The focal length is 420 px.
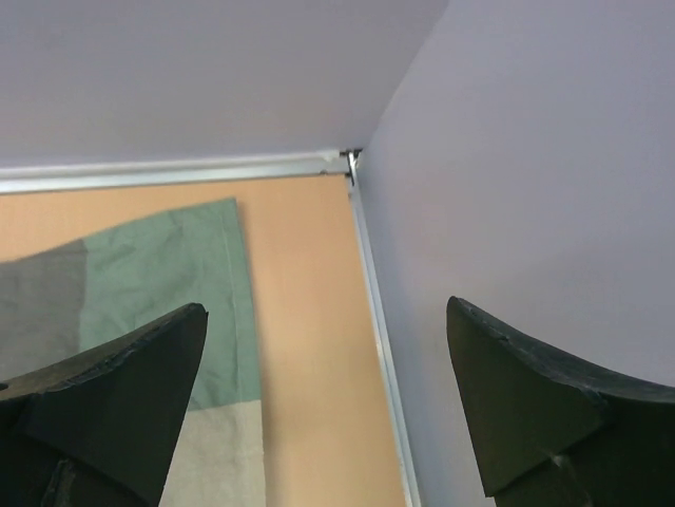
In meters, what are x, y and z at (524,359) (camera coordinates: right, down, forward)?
(0.040, 0.022, 0.090)

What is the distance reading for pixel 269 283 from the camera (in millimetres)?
457

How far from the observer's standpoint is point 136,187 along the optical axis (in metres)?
0.448

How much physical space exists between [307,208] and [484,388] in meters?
0.399

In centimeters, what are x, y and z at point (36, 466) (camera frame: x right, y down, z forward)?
(-4.9, 3.4, 6.7)

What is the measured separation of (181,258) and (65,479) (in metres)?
0.380

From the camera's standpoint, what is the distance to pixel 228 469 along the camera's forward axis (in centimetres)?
38.7

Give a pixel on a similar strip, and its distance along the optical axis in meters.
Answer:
(382,332), 0.476 meters

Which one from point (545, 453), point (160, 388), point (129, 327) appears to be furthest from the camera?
point (129, 327)

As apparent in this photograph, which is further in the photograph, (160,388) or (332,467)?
(332,467)

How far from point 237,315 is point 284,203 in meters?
0.140

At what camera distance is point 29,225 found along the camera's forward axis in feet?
1.354

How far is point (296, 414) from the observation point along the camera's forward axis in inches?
16.82

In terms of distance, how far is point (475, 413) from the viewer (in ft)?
0.389

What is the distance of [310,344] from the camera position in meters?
0.450

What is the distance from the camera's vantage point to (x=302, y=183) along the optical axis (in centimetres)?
49.9

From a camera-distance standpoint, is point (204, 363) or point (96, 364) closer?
point (96, 364)

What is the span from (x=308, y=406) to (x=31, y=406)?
389 millimetres
